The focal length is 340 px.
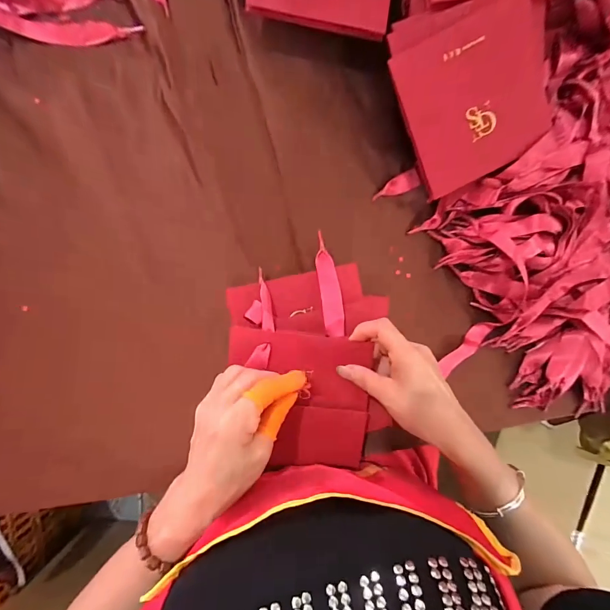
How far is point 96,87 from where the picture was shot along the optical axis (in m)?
0.378

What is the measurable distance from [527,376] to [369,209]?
0.272 metres

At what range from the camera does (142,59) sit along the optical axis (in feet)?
1.244

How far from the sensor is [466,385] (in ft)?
1.301

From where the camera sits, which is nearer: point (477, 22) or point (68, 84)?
point (477, 22)

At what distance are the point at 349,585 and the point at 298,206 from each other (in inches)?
13.81

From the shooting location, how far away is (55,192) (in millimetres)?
389

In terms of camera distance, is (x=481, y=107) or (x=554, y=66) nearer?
(x=481, y=107)

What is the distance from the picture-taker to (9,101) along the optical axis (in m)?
0.370

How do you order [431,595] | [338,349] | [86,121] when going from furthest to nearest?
[86,121], [338,349], [431,595]

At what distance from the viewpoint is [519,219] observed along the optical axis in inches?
14.25

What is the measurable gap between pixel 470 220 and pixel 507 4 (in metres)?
0.196

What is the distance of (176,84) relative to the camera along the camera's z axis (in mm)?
380

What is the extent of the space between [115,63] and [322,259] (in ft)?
0.971

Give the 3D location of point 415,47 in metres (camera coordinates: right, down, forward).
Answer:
(0.109, -0.250, 0.345)

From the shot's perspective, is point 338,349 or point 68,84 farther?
point 68,84

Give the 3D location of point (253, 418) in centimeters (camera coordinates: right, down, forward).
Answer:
(-3.7, 8.4, 24.8)

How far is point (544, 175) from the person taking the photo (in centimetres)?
35.5

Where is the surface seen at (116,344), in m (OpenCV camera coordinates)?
(-0.516, 0.112, 0.963)

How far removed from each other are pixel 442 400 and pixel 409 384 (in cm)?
3.0

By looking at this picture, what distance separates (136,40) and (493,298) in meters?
0.478

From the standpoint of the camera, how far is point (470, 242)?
1.238 ft

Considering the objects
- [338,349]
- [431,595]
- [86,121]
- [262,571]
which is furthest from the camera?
[86,121]
